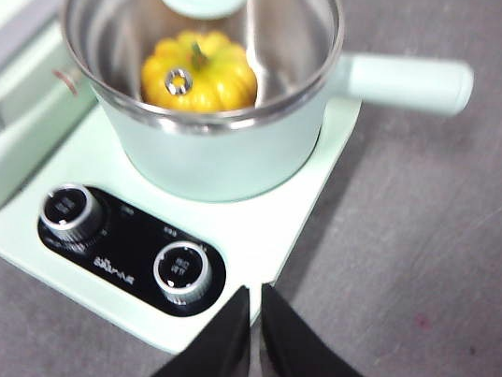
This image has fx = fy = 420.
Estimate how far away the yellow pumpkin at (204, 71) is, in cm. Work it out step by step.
Physical size ≈ 7.4 cm
Opposite edges: (141, 71), (252, 71)
Apparent size = 252 - 141 = 111 px
Depth = focal length × physical size / apparent size = 420 × 7.4 / 111 = 28.0 cm
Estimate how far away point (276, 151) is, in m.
0.254
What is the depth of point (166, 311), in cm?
25.7
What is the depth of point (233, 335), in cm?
9.1
